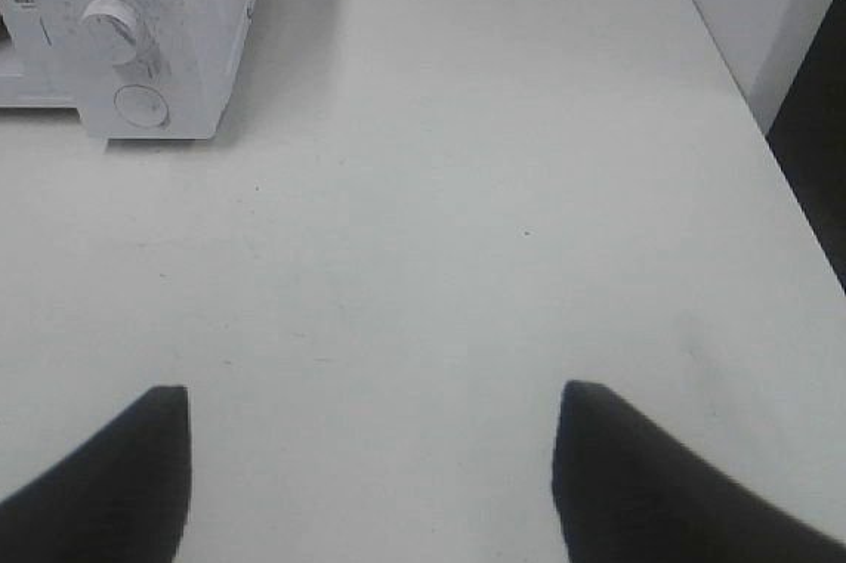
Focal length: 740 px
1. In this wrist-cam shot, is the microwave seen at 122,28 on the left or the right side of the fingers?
Left.
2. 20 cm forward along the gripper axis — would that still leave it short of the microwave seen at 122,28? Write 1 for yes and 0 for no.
1
